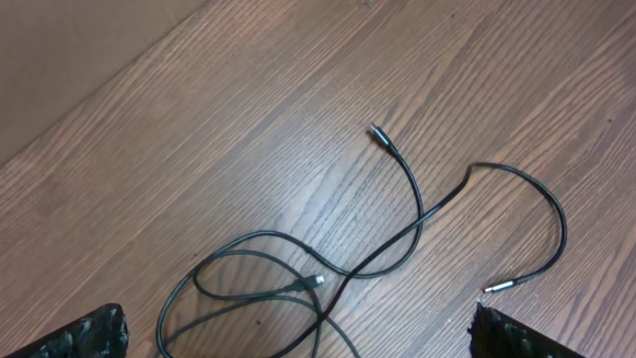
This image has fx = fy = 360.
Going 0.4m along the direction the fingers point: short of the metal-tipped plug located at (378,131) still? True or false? False
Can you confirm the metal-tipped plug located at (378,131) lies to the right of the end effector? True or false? True
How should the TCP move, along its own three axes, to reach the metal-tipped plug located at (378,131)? 0.085m right, 0.038m down, 0.323m forward
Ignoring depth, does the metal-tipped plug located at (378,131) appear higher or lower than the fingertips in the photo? Higher
